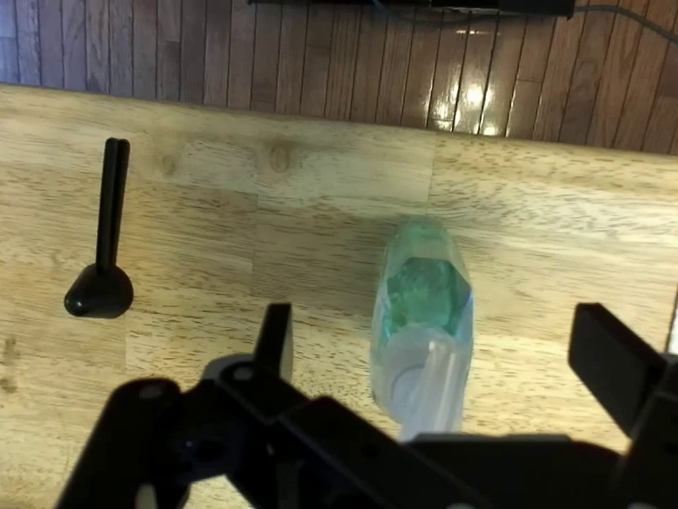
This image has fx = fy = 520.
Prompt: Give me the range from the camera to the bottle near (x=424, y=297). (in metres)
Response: 0.185m

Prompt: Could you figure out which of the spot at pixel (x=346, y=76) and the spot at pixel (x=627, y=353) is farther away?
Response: the spot at pixel (x=346, y=76)

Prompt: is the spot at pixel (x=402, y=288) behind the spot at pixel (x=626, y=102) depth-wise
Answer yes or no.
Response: no

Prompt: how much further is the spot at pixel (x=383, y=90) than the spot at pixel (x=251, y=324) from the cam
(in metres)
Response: 0.824m

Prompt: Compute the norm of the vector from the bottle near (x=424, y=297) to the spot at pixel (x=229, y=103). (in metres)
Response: 1.118m

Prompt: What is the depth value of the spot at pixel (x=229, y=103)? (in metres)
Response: 1.203m

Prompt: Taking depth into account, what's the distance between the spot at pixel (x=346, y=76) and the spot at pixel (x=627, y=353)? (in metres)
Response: 1.105m

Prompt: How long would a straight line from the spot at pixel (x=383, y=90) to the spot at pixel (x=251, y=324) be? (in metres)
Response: 0.932m

